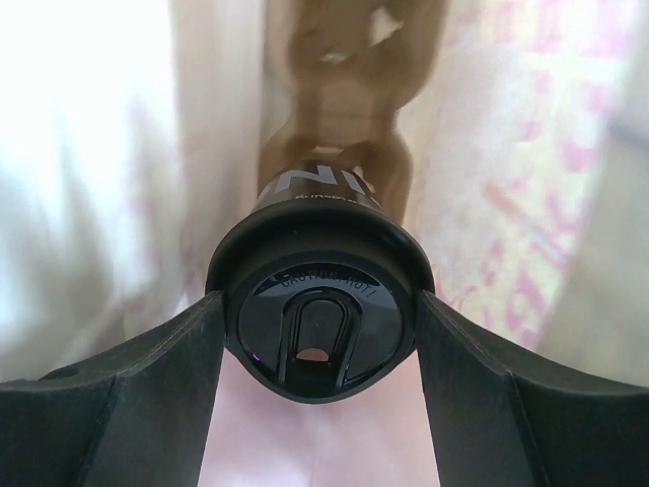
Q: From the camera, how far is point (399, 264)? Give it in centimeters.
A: 14.0 cm.
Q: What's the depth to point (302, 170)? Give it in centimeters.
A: 18.0 cm.
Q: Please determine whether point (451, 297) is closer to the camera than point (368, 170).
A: No.
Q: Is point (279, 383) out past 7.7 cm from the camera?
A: Yes.
